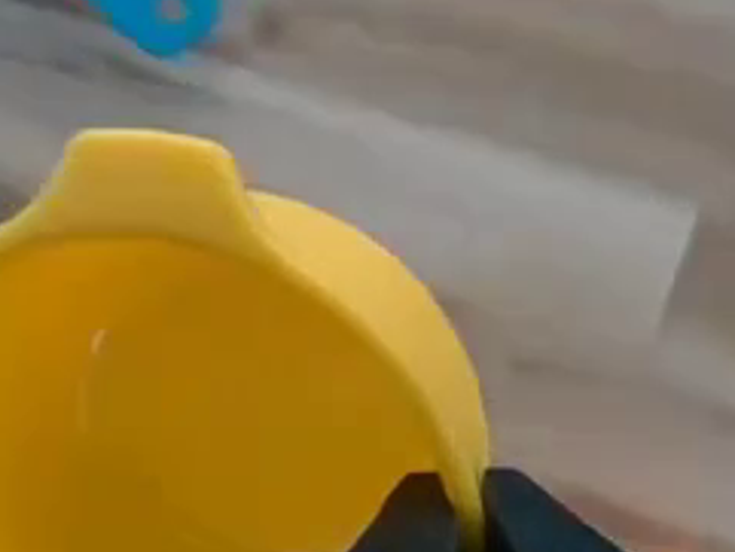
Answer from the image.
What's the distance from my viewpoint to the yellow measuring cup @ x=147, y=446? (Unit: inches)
5.5 inches
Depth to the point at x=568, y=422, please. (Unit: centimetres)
29.1 centimetres
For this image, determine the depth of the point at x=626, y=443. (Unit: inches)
11.3 inches
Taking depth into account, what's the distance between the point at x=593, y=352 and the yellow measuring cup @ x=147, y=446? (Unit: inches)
7.1 inches
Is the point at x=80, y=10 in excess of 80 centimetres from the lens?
no
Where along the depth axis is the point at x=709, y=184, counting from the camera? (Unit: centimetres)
28.7 centimetres
